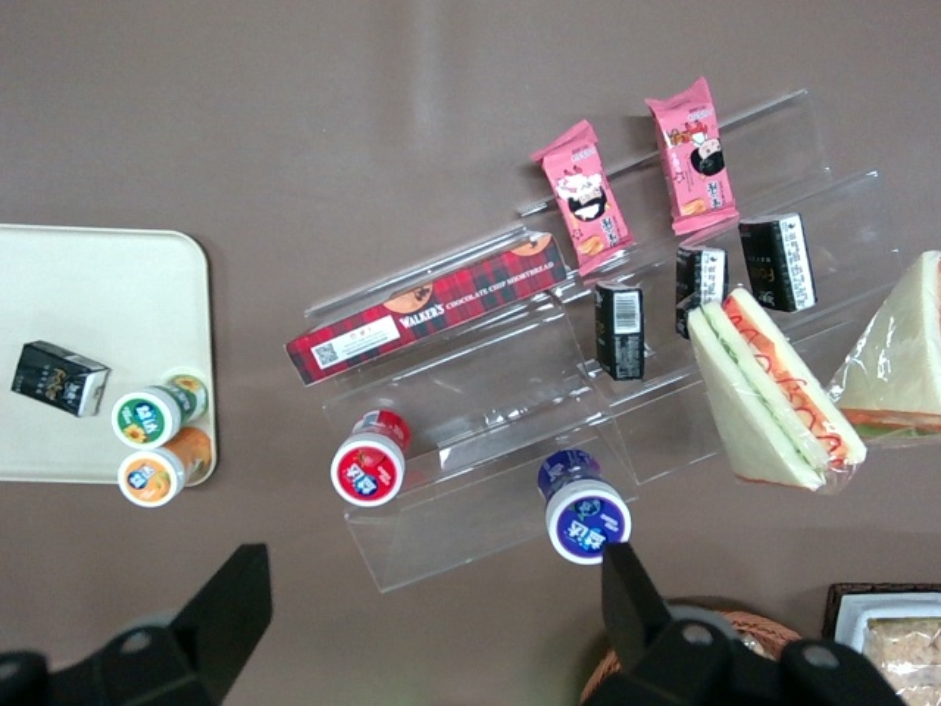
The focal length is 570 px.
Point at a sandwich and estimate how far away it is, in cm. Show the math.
Position in the image: (785, 434)
Edges: (691, 312), (822, 488)
Apparent size = √((822 − 691)² + (488 − 312)²) = 219 px
True size ≈ 14.8 cm
Distance from the camera = focal length × true size / apparent size = 570 × 14.8 / 219 = 38.5 cm
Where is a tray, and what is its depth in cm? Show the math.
Position in the image: (119, 297)
Edges: (108, 230), (108, 483)
Apparent size = 483 − 230 = 253 px
True size ≈ 26.8 cm
Distance from the camera = focal length × true size / apparent size = 570 × 26.8 / 253 = 60.4 cm
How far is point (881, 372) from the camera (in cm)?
39.4
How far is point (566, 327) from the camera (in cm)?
57.8
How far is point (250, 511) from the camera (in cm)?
61.6
